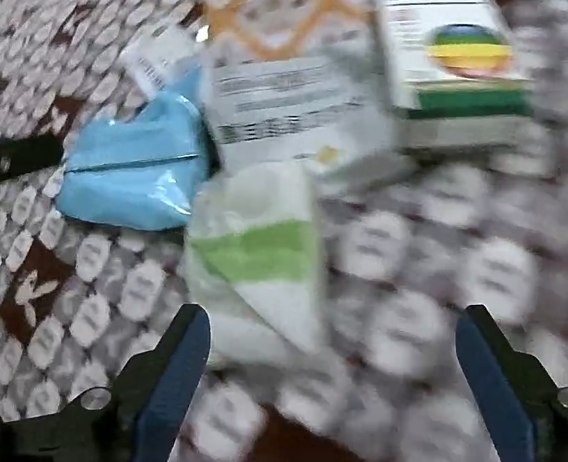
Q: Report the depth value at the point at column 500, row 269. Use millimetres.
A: about 129 millimeters
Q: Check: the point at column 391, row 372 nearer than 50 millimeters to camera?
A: no
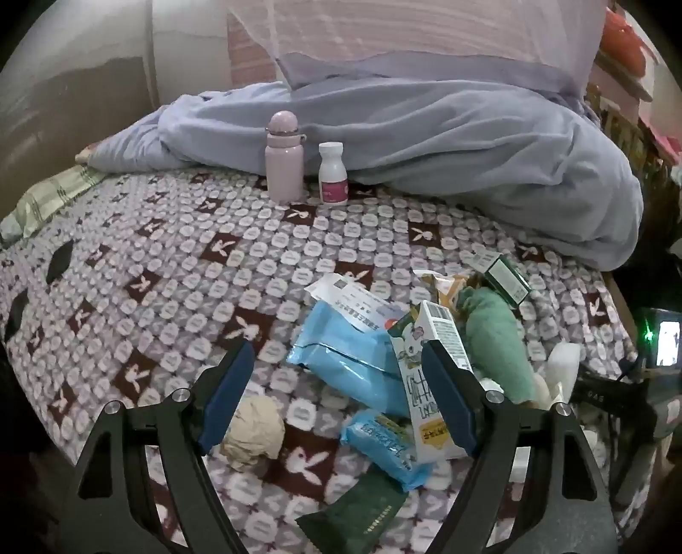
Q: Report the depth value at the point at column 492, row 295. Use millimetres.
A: about 212 millimeters
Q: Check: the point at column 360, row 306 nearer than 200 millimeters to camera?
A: no
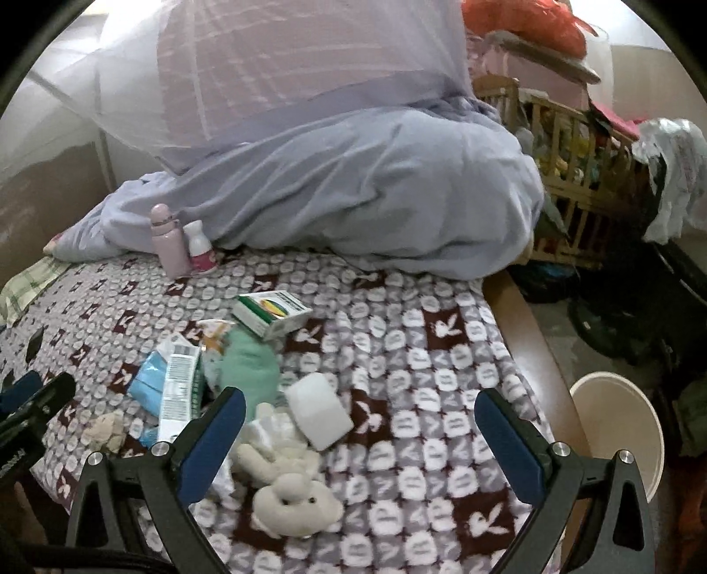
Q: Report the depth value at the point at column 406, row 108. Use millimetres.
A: about 440 millimeters
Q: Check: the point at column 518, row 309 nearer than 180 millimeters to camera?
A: no
